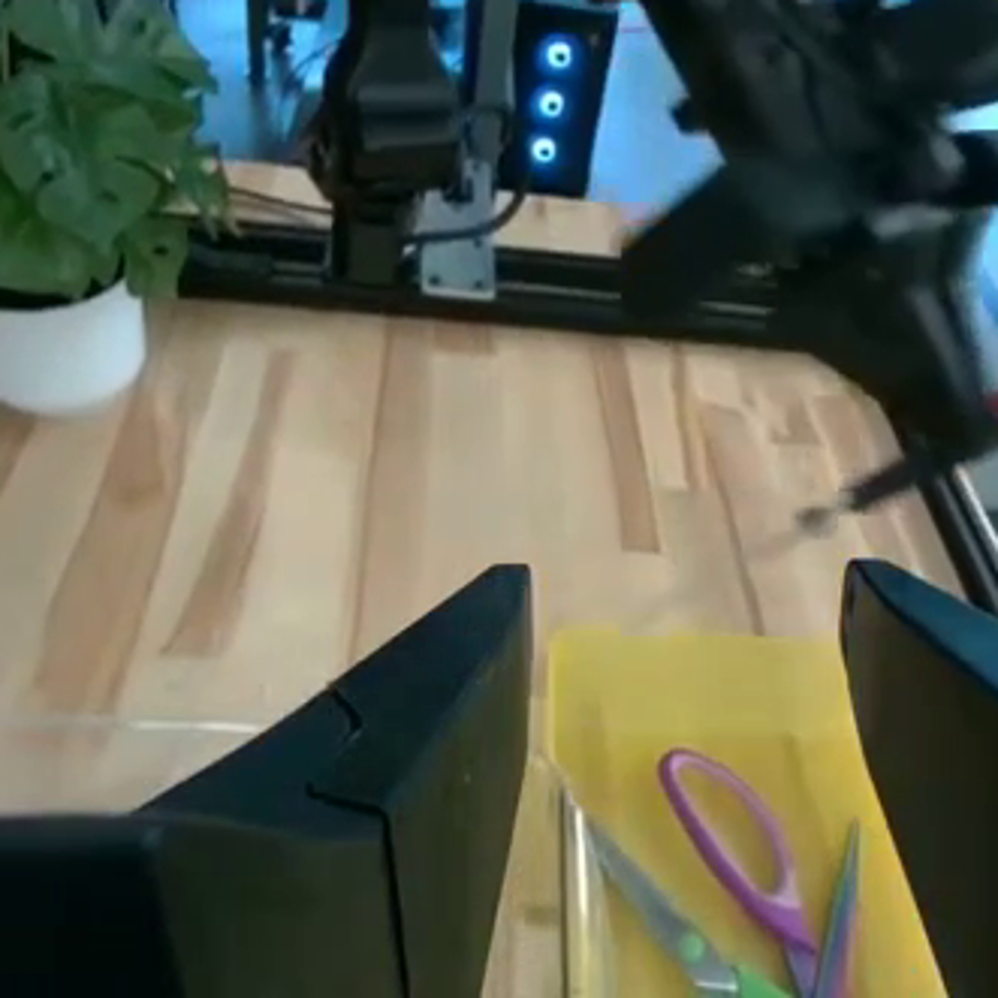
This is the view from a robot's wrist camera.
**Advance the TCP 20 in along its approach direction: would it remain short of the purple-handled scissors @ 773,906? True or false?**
False.

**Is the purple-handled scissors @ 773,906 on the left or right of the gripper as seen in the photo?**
Right, as far as I can tell.

